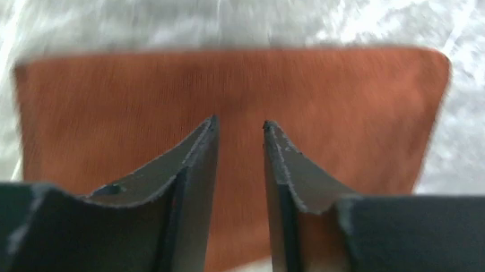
Prompt: Which direction, left or right, aligns the end effector with the rust-brown towel at pixel (x=356, y=107)?
Response: right

Prompt: What's the remaining forward stroke to the rust-brown towel at pixel (x=356, y=107)?
Response: ~0.075 m

